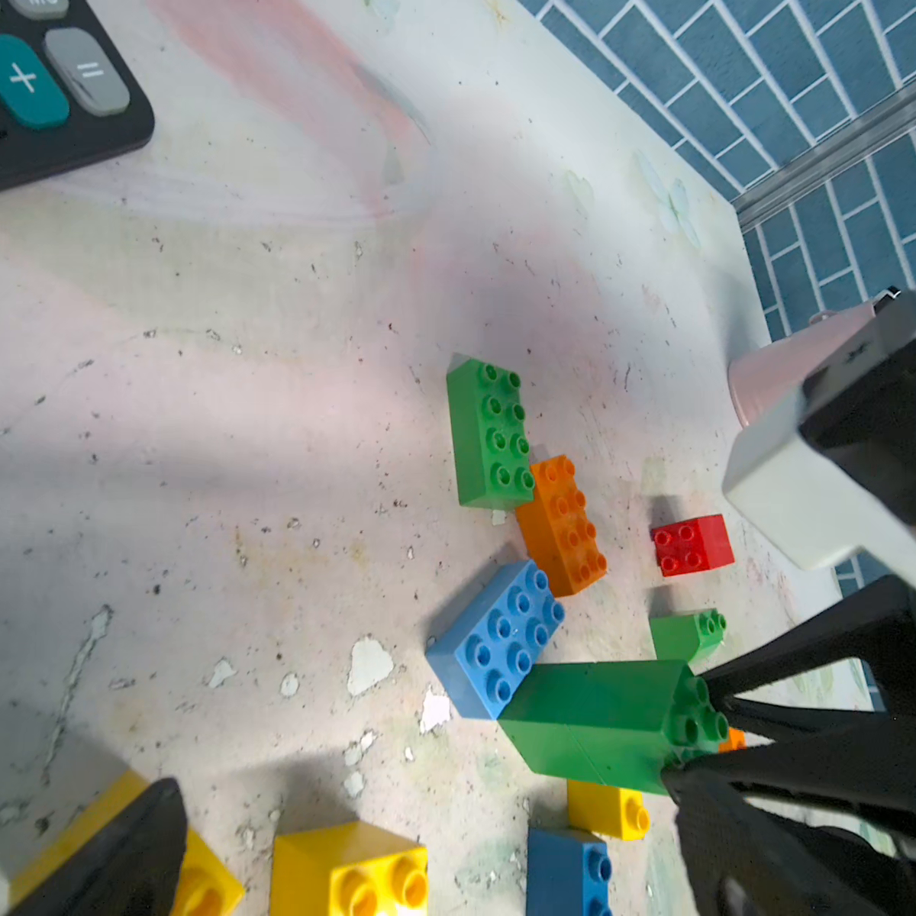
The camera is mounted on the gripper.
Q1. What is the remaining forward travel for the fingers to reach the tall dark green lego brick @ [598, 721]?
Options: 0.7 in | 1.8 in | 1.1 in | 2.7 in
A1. 2.7 in

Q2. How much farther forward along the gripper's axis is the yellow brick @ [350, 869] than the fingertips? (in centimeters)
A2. 1.6 cm

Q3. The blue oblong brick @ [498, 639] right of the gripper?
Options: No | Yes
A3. Yes

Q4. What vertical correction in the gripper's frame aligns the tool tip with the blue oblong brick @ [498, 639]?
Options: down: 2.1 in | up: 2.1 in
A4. down: 2.1 in

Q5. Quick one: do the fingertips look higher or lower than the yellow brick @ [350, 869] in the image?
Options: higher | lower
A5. higher

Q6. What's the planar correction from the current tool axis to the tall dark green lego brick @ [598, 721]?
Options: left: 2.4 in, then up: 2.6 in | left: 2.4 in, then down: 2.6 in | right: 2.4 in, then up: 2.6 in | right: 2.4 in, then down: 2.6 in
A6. right: 2.4 in, then down: 2.6 in

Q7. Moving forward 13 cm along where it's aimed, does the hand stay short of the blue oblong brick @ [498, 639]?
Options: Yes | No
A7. No

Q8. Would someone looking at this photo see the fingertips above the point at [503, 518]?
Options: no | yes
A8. no

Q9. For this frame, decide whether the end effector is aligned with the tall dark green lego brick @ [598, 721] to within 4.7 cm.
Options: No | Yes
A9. No

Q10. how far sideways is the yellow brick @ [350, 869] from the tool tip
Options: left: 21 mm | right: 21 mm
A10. left: 21 mm

